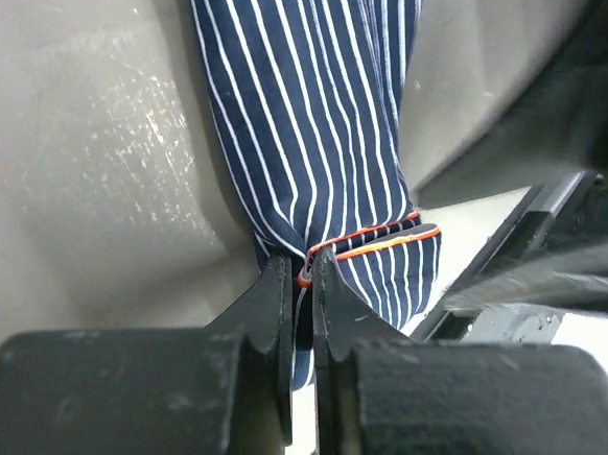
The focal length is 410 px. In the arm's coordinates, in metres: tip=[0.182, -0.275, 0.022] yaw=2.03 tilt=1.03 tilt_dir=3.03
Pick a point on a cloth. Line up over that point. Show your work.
Cloth: at (304, 34)
Going straight down, the gripper lands at: (282, 252)
Offset right in the image: about -0.006 m, ignoring height (the point only appears right of the landing spot because of the viewpoint)
Offset up in the image: about 0.076 m
Image right, in the arm's axes = (cos(yaw), sin(yaw)) = (cos(2.03), sin(2.03)) = (-0.443, 0.896)
Image up, in the arm's axes = (-sin(yaw), cos(yaw)) = (-0.896, -0.443)
Move = offset right * image right + offset up * image up = -0.006 * (-0.443, 0.896) + 0.076 * (-0.896, -0.443) = (-0.065, -0.039) m
Goal = tip + move = (0.182, -0.275) + (-0.065, -0.039) = (0.117, -0.314) m
Distance to move = sqrt((-0.065)^2 + (-0.039)^2) = 0.076 m
Already lined up (within 0.02 m)? 0.076 >= 0.02, so no
